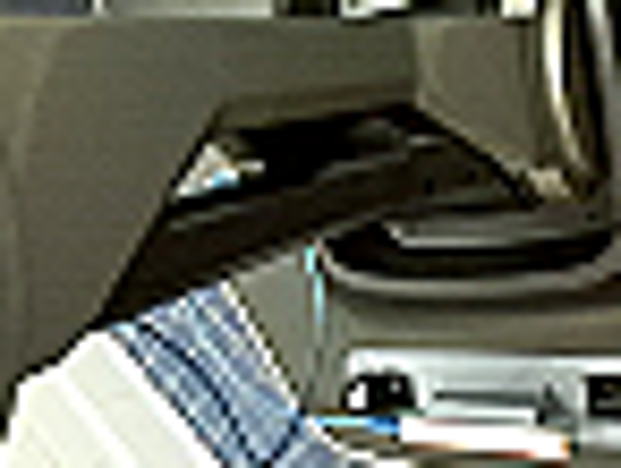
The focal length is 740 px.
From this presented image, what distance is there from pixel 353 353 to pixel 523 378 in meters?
0.127

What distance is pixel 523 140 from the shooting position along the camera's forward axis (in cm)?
34.7

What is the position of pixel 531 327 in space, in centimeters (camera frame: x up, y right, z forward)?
(-5.8, 13.7, 45.5)

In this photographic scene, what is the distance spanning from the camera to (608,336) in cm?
42.9

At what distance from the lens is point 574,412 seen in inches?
17.46

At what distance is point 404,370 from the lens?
512 millimetres

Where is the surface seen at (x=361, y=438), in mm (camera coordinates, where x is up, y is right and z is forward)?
(-145, 37, 535)

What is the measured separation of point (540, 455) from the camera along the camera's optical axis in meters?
0.454

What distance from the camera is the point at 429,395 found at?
19.75 inches

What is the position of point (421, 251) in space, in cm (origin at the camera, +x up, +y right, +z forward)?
(-1.2, 7.8, 51.5)

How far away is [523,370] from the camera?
461 millimetres

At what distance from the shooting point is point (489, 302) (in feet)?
1.537

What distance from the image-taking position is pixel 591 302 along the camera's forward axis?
43.1 centimetres
